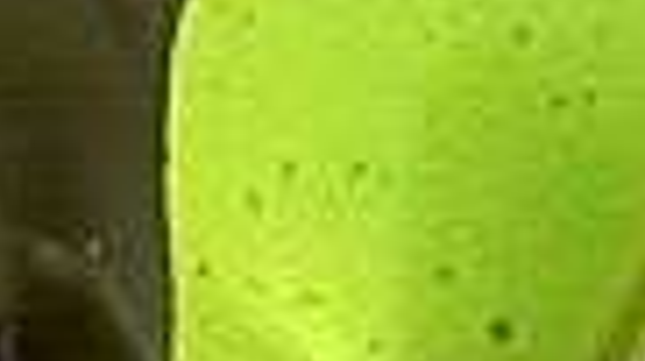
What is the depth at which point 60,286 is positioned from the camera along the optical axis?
32.0cm

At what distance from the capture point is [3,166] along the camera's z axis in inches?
12.83

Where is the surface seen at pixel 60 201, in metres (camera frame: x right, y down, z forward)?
(-0.136, 0.011, 0.322)

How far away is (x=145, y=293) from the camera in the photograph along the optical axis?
32.5 cm

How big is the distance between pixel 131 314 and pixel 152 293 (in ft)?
0.065

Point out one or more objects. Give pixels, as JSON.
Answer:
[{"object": "bright green sponge", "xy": [457, 145]}]

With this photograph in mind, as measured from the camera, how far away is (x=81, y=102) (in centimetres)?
30.1

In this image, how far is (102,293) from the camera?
32.4cm

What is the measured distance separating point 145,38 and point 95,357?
0.165 m

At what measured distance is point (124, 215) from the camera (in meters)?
0.314

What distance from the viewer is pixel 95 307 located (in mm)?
322

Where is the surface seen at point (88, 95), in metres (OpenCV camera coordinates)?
(-0.113, -0.041, 0.298)

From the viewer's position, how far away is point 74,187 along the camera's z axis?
1.040ft
